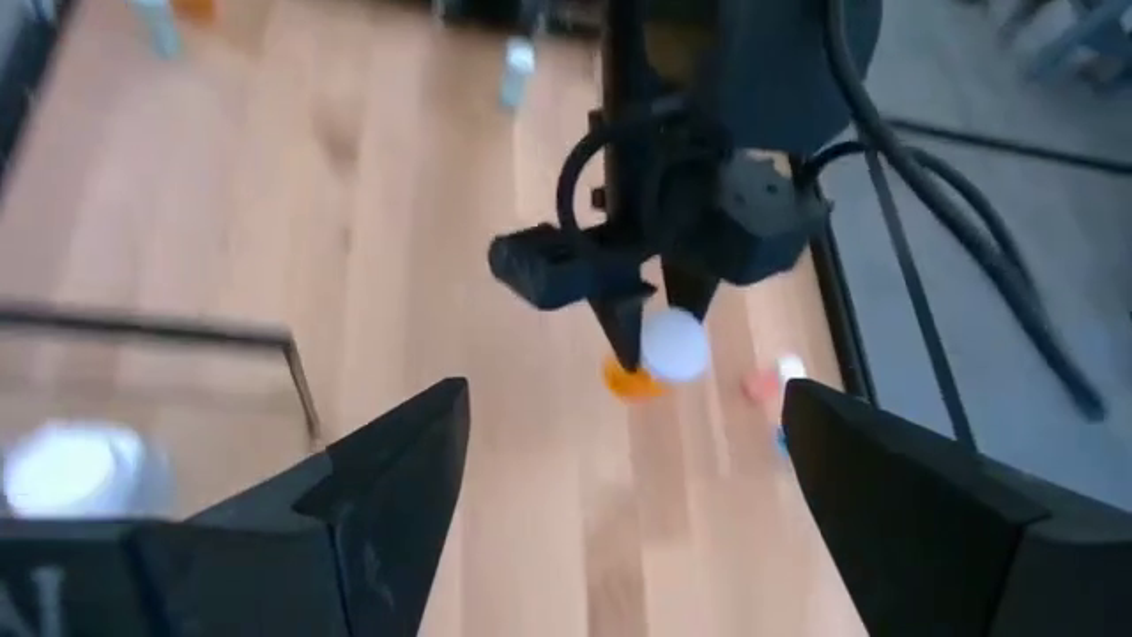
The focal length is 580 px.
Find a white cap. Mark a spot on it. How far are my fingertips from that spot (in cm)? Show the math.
Where the fingertips would meet: at (618, 413), depth ≈ 10.9 cm
White cap: at (674, 335), depth ≈ 34.1 cm
Forward = object depth - fingertip depth = 34.1 - 10.9 = 23.2 cm
Right of the fingertips ≈ 5.6 cm
Down from the fingertips ≈ -0.7 cm
Distance = sqrt(forward^2 + right^2 + down^2) = sqrt(23.2^2 + 5.6^2 + (-0.7)^2) = 23.9 cm
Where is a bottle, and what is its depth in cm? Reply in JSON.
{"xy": [520, 50], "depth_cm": 53.9}
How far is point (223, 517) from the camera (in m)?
0.060
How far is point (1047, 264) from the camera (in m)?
2.277
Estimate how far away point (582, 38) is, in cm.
66.2
